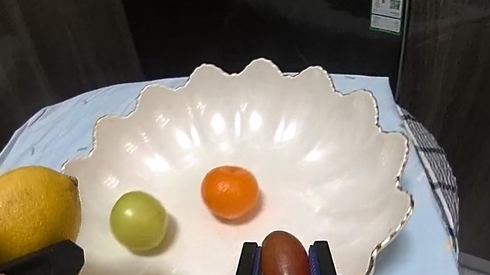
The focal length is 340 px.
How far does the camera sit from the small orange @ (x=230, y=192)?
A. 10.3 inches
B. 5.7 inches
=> A
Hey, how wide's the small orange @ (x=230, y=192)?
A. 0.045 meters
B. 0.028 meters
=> A
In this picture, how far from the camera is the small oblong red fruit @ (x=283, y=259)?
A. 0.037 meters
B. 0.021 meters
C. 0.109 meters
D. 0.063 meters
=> C
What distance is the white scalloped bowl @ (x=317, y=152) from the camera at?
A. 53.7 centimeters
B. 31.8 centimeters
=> B
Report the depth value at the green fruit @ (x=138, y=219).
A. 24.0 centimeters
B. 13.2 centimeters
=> A
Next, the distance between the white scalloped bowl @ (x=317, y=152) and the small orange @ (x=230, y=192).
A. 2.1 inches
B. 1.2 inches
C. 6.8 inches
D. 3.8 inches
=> D
